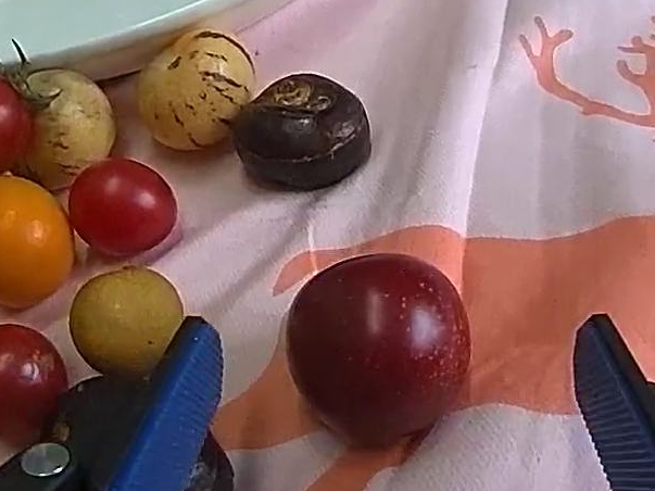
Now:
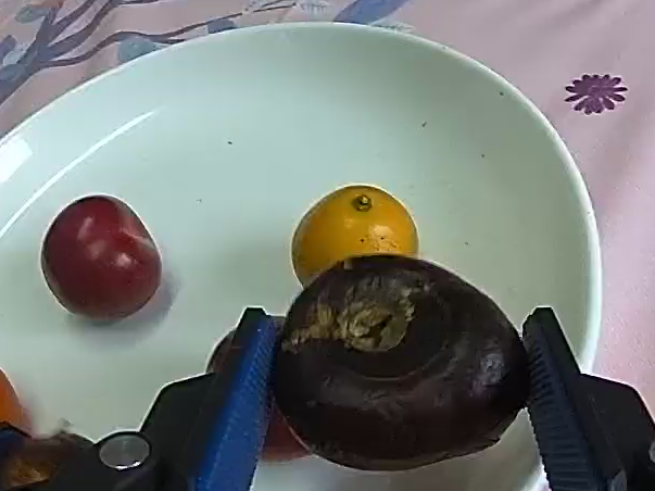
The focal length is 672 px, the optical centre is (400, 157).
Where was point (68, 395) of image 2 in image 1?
[52, 7]
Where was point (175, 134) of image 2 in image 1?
out of view
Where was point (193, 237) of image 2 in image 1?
out of view
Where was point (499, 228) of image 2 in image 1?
out of view
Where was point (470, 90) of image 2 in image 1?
out of view
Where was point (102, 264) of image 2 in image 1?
out of view
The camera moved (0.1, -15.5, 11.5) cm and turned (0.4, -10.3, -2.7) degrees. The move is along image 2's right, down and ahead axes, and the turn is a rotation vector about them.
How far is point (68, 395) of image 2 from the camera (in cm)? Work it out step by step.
Same point in image 1: (52, 7)
Lens distortion: too large to triangulate
Estimated depth ~ 19.3 cm
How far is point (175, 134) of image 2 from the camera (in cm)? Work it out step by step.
Same point in image 1: out of view, so can't triangulate
Estimated depth ~ 27.6 cm
